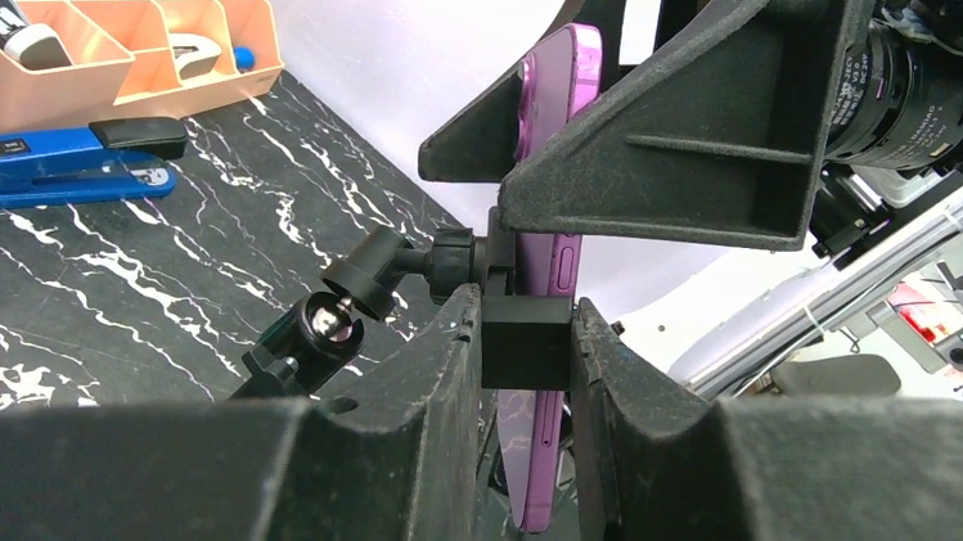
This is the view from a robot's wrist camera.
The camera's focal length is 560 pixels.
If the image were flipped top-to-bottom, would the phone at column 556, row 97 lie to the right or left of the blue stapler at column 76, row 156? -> right
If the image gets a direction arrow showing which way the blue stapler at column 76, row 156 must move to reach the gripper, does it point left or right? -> right
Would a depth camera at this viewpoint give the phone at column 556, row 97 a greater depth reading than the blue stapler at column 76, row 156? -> no
